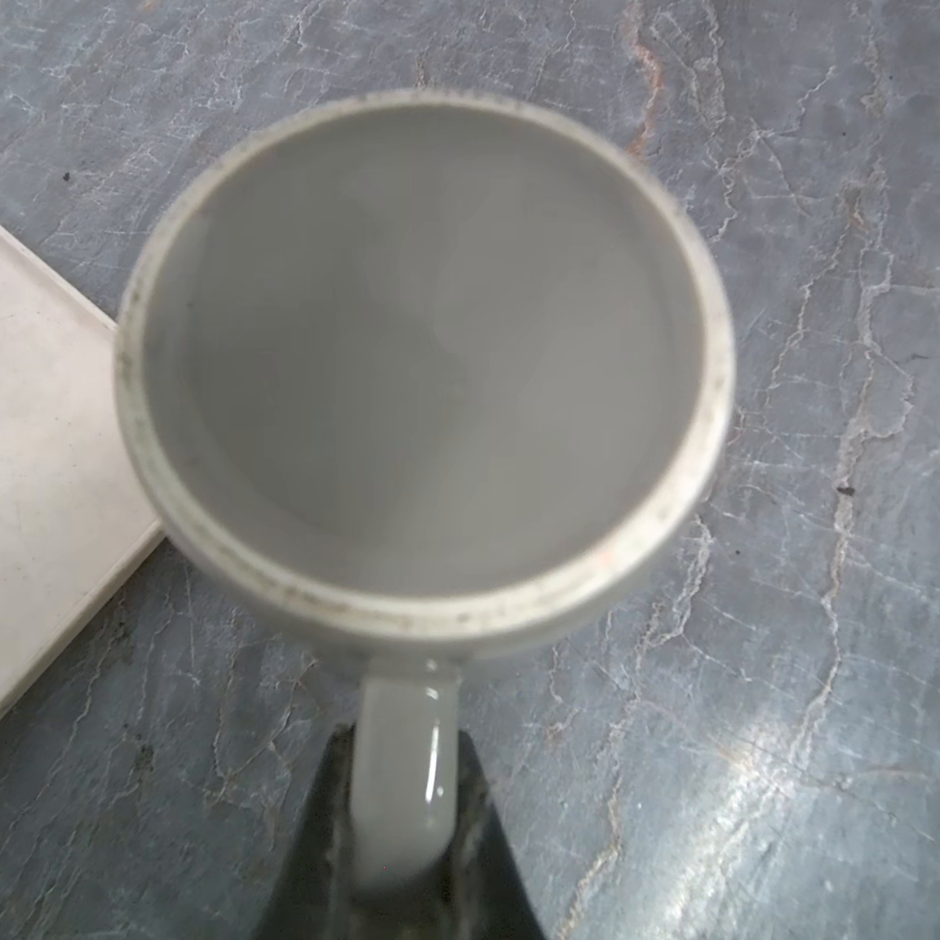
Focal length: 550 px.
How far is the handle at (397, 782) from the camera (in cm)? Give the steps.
Actual size ≈ 1.3 cm
Edges: (350, 781), (455, 784)
Apparent size = √((455 − 350)² + (784 − 781)²) = 105 px
Distance = focal length × actual size / apparent size = 550 × 1.3 / 105 = 6.8 cm
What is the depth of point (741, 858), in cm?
13.8
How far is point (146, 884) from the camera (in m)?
0.14
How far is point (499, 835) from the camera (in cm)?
6.6
